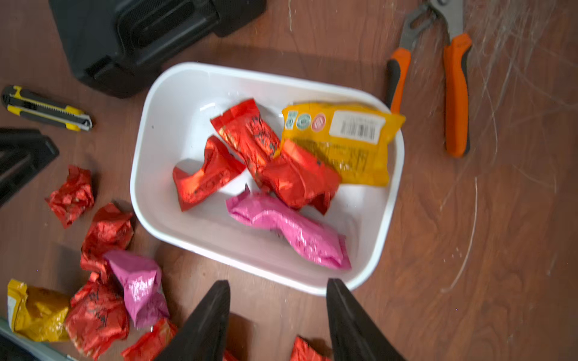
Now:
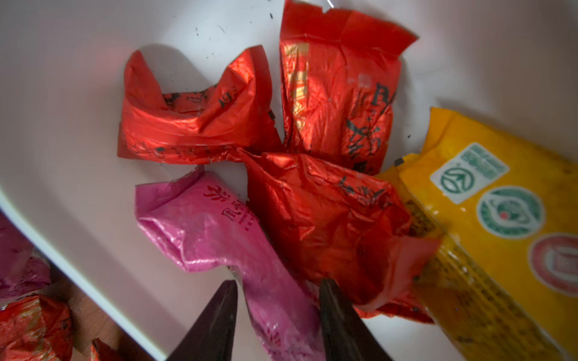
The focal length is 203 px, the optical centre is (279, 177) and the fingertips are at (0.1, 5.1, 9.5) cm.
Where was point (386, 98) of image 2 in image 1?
[257, 118]
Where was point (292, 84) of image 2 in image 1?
[228, 137]
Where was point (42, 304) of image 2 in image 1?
[169, 324]
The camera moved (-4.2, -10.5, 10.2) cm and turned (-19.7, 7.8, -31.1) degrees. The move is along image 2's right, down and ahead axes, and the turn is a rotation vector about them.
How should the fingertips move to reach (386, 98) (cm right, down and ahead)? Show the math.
In image 1: (257, 118)
Lens distortion: small, but non-square pixels can throw off triangulation
Depth by eye ~ 9.2 cm
Right of the camera ~ 4.9 cm
Down from the camera ~ -3.4 cm
From the fingertips = (right, down, depth) - fingertips = (4.9, -3.4, 9.2) - (0.1, 5.1, 9.5) = (4.8, -8.5, -0.3) cm
Is that point where the fingertips would close? no
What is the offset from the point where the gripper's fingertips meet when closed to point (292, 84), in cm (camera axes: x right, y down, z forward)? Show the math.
In image 1: (228, 137)
Lens distortion: small
With the camera's turn undone = (228, 137) rotated by (19.7, -7.8, 31.1) degrees = (243, 21)
Shift in y = 21 - 84 = -63 px
Pixels from centre = 21 - 177 = -156 px
Depth = (focal length * move down - pixels from centre * move ahead) / shift = (203 * (-10.5) - (-156) * 10.2) / (-63) = (-2131.5 - (-1591.2)) / (-63) = -540.3 / (-63) = 8.6 cm
Right of the camera ~ 0.5 cm
Down from the camera ~ -3.7 cm
From the fingertips = (right, down, depth) - fingertips = (0.5, -3.7, 8.6) - (0.1, 5.1, 9.5) = (0.4, -8.8, -0.9) cm
Is that point where the fingertips would close? no
